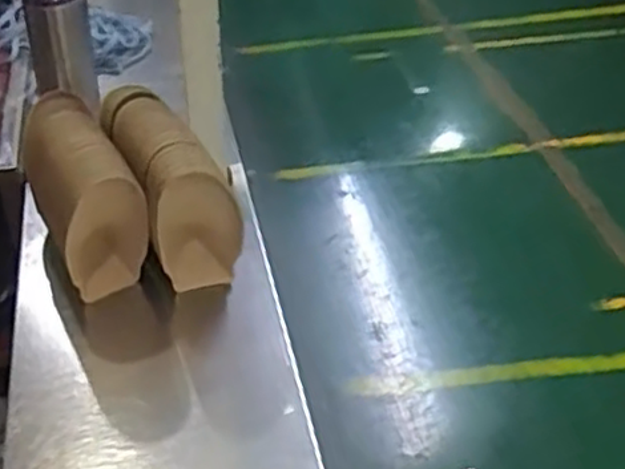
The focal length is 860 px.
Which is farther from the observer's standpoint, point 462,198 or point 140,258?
point 462,198

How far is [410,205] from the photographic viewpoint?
104.6cm

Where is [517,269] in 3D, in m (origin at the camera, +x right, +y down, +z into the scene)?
(0.215, 0.035, 0.966)

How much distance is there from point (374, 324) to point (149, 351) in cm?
23.2

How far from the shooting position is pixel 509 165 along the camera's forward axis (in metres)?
1.11

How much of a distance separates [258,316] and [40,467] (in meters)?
0.25

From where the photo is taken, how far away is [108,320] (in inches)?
34.35

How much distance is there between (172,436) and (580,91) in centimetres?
92.6

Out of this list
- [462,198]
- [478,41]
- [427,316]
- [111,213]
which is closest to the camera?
[111,213]

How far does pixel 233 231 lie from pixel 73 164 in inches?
6.81

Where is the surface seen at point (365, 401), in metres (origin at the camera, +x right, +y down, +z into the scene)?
(0.046, 0.155, 0.823)

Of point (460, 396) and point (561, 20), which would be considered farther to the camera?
point (561, 20)

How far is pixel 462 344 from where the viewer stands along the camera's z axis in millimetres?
878

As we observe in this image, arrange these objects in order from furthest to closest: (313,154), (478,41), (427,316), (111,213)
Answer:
(478,41) > (313,154) > (427,316) > (111,213)

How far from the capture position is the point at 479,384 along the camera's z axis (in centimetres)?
84.6

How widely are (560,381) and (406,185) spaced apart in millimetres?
320

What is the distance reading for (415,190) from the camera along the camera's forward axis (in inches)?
42.05

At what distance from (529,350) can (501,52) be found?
1.980 feet

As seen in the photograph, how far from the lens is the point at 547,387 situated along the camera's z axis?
2.776ft

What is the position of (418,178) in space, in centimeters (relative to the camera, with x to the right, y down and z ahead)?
(12.7, -7.0, 109.0)

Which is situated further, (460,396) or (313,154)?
(313,154)

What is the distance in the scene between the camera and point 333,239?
100.1cm

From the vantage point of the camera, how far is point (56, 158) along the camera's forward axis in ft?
2.75
